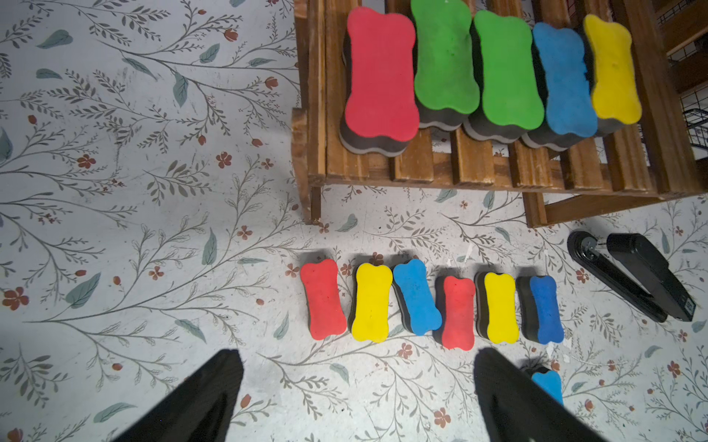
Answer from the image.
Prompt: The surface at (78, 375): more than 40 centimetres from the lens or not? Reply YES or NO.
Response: NO

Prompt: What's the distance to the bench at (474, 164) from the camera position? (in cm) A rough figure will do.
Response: 15 centimetres

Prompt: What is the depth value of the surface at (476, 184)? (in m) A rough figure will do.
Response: 0.15 metres

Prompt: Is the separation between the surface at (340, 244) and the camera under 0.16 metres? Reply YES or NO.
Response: NO

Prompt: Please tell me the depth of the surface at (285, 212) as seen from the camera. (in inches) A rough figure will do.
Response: 11 inches

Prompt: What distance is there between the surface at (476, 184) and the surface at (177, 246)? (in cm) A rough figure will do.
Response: 27 centimetres

